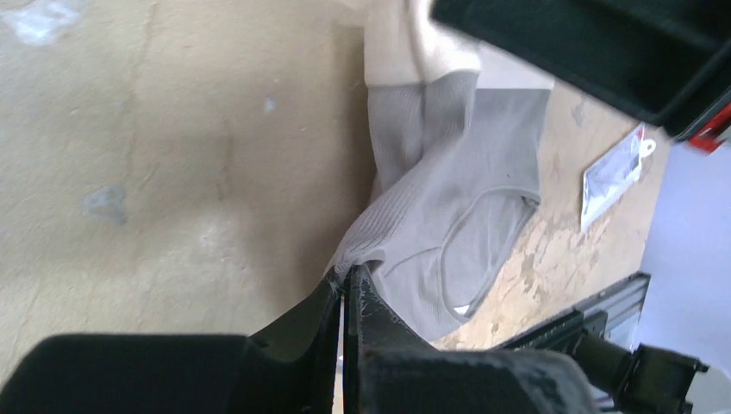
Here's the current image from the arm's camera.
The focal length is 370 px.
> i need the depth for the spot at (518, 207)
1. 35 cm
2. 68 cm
1. 35 cm
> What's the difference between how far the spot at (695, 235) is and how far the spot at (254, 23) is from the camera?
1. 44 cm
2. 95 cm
1. 44 cm
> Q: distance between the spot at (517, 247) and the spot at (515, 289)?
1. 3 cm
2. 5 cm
2. 5 cm
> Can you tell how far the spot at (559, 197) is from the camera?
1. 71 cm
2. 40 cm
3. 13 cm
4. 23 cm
2. 40 cm
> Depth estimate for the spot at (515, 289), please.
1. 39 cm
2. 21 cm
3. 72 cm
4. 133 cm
1. 39 cm
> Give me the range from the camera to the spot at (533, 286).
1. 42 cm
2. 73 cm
1. 42 cm
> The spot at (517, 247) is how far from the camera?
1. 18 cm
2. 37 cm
2. 37 cm
